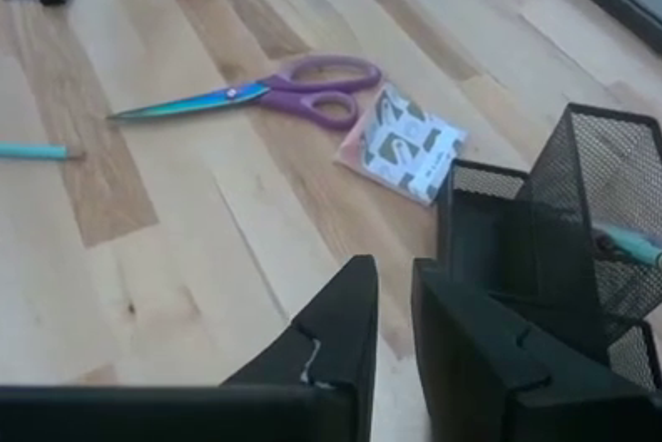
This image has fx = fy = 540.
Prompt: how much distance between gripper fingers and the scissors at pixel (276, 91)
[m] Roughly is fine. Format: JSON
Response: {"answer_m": 0.33}

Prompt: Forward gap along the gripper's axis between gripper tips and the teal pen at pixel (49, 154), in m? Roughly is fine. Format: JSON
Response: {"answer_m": 0.25}

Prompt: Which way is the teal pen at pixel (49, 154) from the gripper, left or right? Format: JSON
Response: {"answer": "left"}

